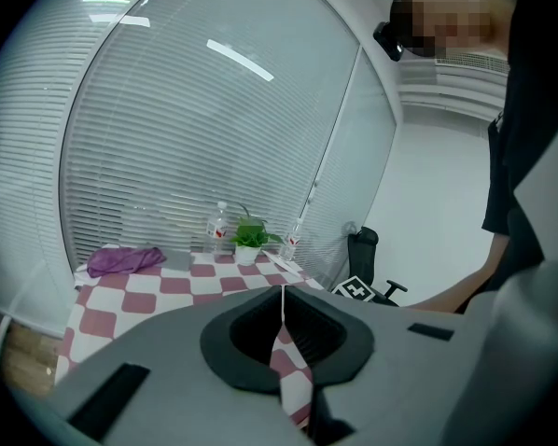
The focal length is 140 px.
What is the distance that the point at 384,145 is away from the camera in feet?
3.89

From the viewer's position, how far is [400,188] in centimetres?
126.4

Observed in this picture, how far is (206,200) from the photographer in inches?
19.90

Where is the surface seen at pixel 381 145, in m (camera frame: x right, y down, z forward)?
(1.055, -0.798, 1.136)

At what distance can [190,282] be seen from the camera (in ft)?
1.22

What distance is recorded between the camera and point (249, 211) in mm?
636

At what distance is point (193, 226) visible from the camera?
0.51 metres

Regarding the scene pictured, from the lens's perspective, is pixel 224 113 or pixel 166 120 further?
pixel 224 113

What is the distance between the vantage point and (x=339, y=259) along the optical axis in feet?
5.07

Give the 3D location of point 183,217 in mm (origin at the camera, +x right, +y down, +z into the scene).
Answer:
(-363, -17, 475)

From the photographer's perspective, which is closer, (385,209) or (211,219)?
(211,219)

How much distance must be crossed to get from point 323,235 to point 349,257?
470 mm

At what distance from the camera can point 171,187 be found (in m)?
0.41

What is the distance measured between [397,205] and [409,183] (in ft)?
0.98

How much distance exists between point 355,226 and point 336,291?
4.535 ft

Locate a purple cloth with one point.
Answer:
(124,257)

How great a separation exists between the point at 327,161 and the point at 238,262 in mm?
751

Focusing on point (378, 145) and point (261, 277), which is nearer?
point (261, 277)
